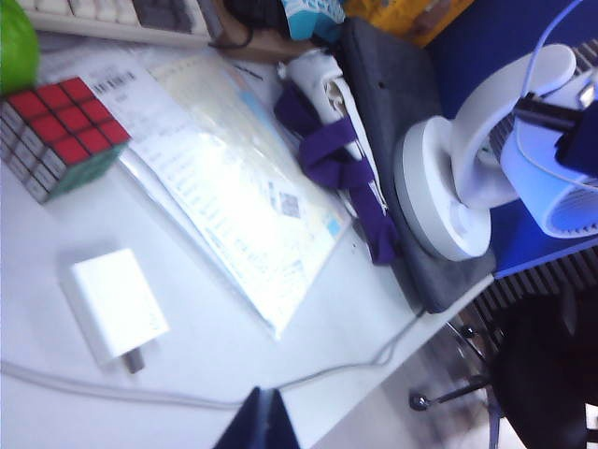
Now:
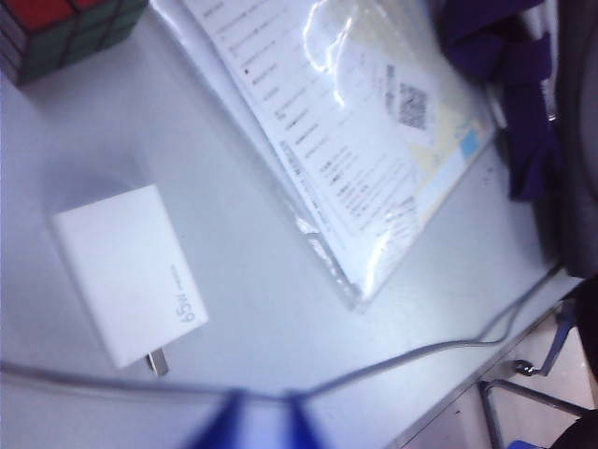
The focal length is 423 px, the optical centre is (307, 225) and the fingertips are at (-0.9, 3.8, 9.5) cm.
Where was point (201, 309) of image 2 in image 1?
[164, 322]
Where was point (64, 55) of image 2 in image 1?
[72, 184]
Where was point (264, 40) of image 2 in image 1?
[188, 171]
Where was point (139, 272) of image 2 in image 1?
[124, 298]
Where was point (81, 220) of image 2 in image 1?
[88, 266]
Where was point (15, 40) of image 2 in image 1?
[55, 172]
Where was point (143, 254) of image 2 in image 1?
[126, 288]
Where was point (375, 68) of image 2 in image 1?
[260, 184]
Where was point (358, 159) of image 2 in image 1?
[258, 237]
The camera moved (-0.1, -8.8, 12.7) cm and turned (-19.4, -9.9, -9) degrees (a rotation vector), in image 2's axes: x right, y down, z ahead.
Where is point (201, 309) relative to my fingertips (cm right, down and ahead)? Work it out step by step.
In image 1: (164, 322)
Lens distortion: small
With the camera's turn undone = (164, 322) rotated by (19.4, 9.9, 9) degrees = (242, 159)
Shift in y = 159 - 309 = -150 px
Pixels from centre = 159 - 225 = -66 px
Depth = (focal length * move down - pixels from centre * move ahead) / shift = (423 * (-8.8) - (-66) * 12.7) / (-150) = (-3722.4 - (-838.2)) / (-150) = -2884.2 / (-150) = 19.2 cm
Right of the camera = (x - centre x) * depth / focal length = (201 - 307) * 19.2 / 423 = -4.8 cm
Down from the camera = (y - centre y) * depth / focal length = (309 - 225) * 19.2 / 423 = 3.8 cm
Offset = (right, down, depth) - fingertips = (-4.8, 3.8, 19.2) - (-0.9, 3.8, 9.5) = (-3.9, 0.0, 9.7) cm
Would closing now pinch that exact spot? no
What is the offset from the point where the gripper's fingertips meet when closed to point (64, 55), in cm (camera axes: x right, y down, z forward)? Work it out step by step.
In image 1: (72, 184)
Lens distortion: small
With the camera's turn undone = (72, 184) rotated by (19.4, 9.9, 9) degrees = (162, 5)
Shift in x = 162 - 64 = 98 px
Pixels from centre = 162 - 307 = -145 px
Depth = (focal length * move right - pixels from centre * move ahead) / shift = (423 * (-0.1) - (-145) * 12.7) / 98 = (-42.3 - (-1841.5)) / 98 = 1799.2 / 98 = 18.4 cm
Right of the camera = (x - centre x) * depth / focal length = (64 - 307) * 18.4 / 423 = -10.6 cm
Down from the camera = (y - centre y) * depth / focal length = (55 - 225) * 18.4 / 423 = -7.4 cm
Offset = (right, down, depth) - fingertips = (-10.6, -7.4, 18.4) - (-0.9, 3.8, 9.5) = (-9.7, -11.2, 8.9) cm
Would closing now pinch that exact spot? no
